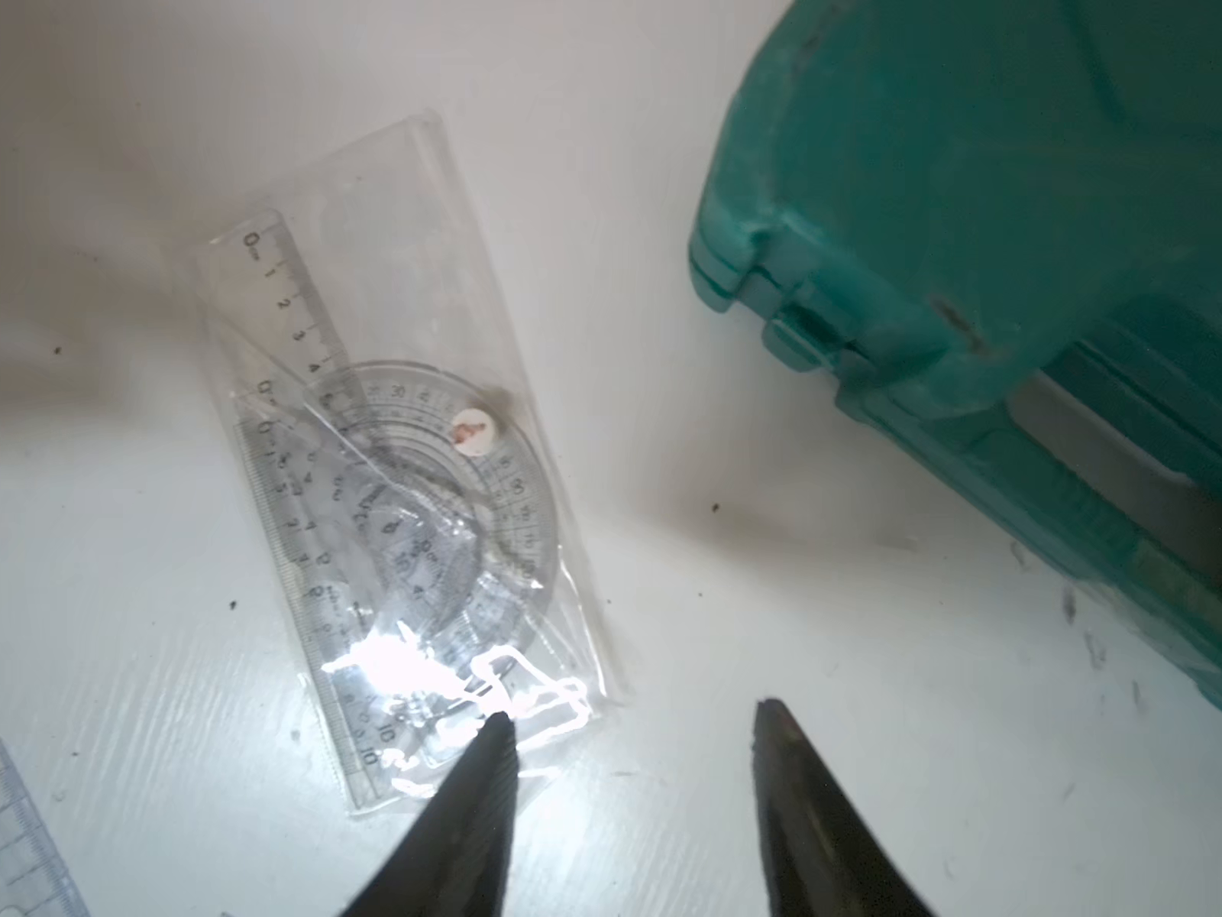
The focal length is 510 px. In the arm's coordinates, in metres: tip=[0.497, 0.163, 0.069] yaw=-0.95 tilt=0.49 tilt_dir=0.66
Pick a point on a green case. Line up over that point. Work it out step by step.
Green case: pixel (1006, 192)
Spot straight below the gripper: (630, 639)
Error right in the picture ≈ 0.067 m
Error up in the picture ≈ 0.094 m
Picture right, in the arm's axes = (cos(yaw), sin(yaw)) = (cos(-0.95), sin(-0.95)) = (0.582, -0.813)
Picture up, in the arm's axes = (-sin(yaw), cos(yaw)) = (0.813, 0.582)
Move = error right × picture right + error up × picture up = 0.067 × (0.582, -0.813) + 0.094 × (0.813, 0.582) = (0.115, 0.000) m
New position = tip + move = (0.497, 0.163) + (0.115, 0.000) = (0.612, 0.163) m
Distance to move = √(0.115² + 0.000²) = 0.115 m
Lined up already (within 0.02 m)? 0.115 ≥ 0.02, so no
